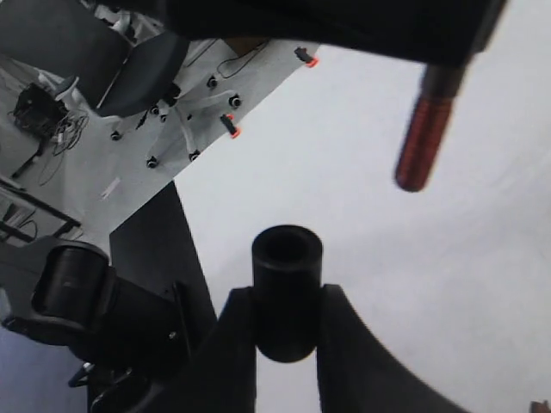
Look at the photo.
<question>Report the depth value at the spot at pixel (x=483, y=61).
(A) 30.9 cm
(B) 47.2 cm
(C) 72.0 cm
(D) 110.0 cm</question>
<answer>B</answer>
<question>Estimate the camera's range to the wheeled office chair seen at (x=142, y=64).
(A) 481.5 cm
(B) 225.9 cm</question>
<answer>B</answer>
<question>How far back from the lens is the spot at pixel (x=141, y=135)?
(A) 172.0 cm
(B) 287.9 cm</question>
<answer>B</answer>
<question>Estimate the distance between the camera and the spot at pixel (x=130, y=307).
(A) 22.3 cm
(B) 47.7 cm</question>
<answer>B</answer>
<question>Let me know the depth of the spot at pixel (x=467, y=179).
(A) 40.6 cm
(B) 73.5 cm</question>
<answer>A</answer>
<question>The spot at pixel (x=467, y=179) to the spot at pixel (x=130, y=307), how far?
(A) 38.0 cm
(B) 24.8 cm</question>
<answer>A</answer>
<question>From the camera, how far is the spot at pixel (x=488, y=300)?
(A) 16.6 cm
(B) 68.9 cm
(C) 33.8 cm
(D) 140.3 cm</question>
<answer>C</answer>
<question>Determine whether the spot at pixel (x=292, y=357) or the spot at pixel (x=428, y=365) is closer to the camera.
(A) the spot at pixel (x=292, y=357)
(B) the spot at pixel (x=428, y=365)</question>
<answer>A</answer>
